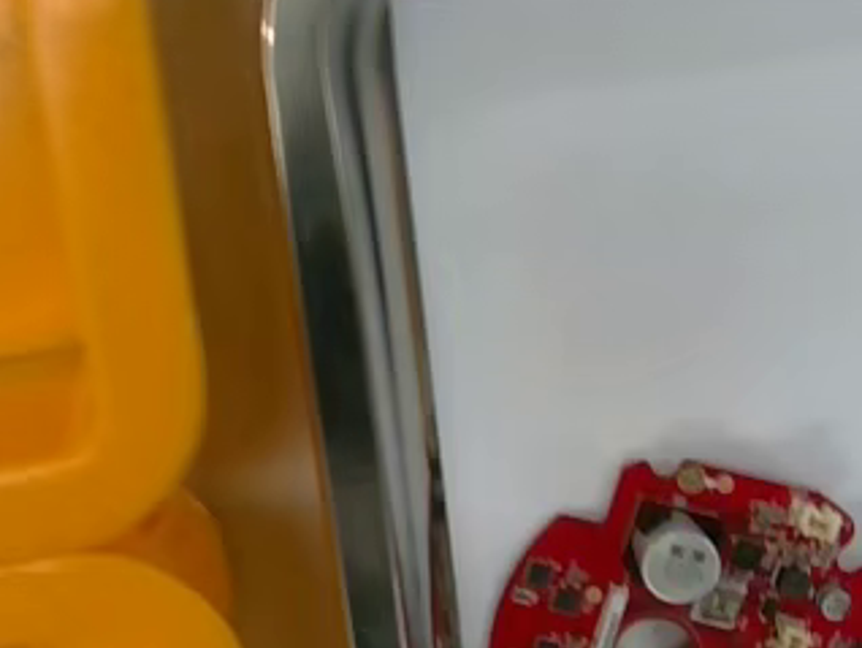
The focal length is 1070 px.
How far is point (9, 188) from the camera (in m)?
0.21
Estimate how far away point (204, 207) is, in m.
0.21
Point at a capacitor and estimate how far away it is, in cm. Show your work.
Pixel: (676, 559)
Edges: (659, 523), (698, 601)
Size in the image = sqrt((698 - 659)^2 + (601 - 523)^2) = 87 px
True size ≈ 1.8 cm
Depth = focal length * true size / size in the image = 1070 * 1.8 / 87 = 22.1 cm
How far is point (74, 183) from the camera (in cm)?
14.5
